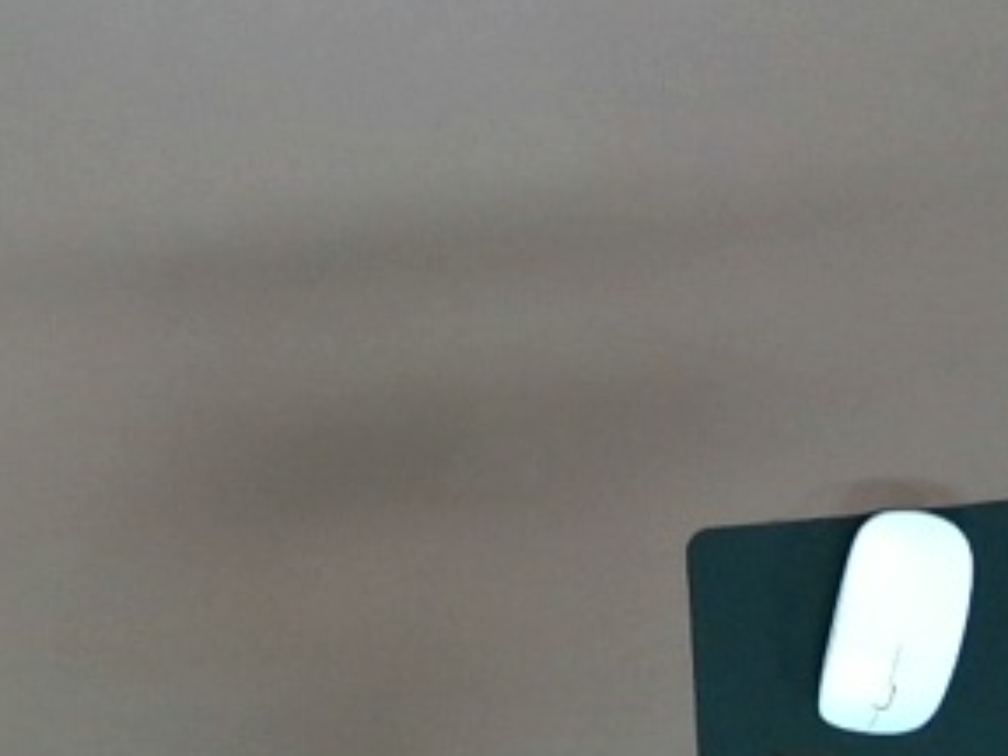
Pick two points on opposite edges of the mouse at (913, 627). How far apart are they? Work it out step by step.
Actual span ≈ 6.0 cm
Edges: (834, 610), (961, 638)
Span in pixels = √((961 - 834)² + (638 - 610)²) = 130 px
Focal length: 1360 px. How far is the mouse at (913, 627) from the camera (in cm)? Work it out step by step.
Depth = focal length × actual span / span in pixels = 1360 × 6.0 / 130 = 62.8 cm
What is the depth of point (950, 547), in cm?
61.1
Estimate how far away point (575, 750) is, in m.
0.648
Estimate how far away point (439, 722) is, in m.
0.643
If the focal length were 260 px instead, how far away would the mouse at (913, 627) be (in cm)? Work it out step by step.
Depth = focal length × actual span / span in pixels = 260 × 6.0 / 130 = 12.0 cm
